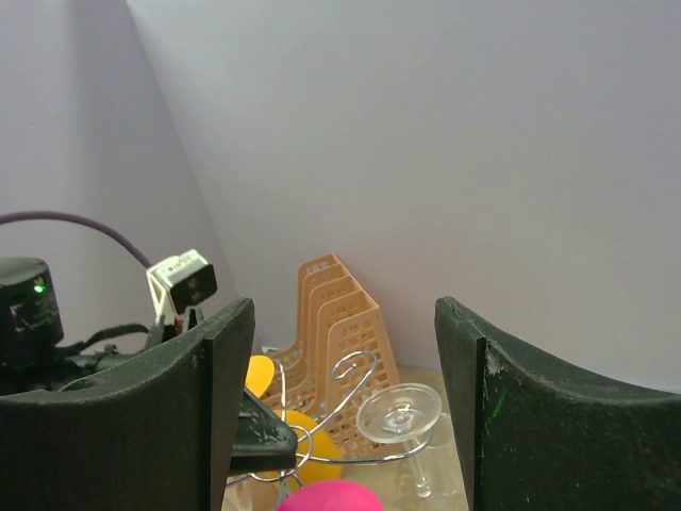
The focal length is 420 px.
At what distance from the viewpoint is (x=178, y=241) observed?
3.284 feet

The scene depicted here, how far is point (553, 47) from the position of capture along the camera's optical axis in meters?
0.571

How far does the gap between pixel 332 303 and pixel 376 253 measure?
0.216 meters

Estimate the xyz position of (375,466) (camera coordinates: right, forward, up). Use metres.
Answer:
(0.047, 0.703, -0.348)

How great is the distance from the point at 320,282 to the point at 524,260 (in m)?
0.388

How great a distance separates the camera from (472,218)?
74.3cm

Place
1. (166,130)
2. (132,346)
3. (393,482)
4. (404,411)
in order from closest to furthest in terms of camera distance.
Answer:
(404,411) → (393,482) → (132,346) → (166,130)

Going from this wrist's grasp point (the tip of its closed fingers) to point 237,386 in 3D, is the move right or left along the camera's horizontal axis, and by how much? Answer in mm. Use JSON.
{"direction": "left", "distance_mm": 32}

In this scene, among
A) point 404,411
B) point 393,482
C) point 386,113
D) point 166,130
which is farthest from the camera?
point 166,130

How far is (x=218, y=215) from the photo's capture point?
1.064m

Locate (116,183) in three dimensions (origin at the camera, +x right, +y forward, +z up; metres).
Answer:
(-0.494, 0.885, 0.166)

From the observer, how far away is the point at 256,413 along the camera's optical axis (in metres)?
0.273

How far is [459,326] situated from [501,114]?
2.020 ft

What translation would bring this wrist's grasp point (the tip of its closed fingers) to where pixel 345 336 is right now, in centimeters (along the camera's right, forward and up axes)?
(-0.2, 48.5, -9.9)

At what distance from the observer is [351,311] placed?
0.714m

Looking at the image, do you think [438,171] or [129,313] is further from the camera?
[129,313]

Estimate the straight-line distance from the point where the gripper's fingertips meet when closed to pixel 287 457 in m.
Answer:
0.161

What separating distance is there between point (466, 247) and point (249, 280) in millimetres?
598

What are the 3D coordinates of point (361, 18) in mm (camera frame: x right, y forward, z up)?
(23, 679, 397)

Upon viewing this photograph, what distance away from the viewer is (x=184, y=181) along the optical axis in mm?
1022

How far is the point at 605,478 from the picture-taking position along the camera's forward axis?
2.24 inches

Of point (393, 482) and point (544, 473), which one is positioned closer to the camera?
point (544, 473)

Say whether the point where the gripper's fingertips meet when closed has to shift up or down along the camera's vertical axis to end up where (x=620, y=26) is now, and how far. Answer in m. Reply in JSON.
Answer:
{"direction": "up", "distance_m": 0.316}

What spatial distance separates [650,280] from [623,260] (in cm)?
5.0

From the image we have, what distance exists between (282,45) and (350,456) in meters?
0.742

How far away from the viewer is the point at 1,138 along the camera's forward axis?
2.385ft

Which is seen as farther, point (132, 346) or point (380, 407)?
point (132, 346)
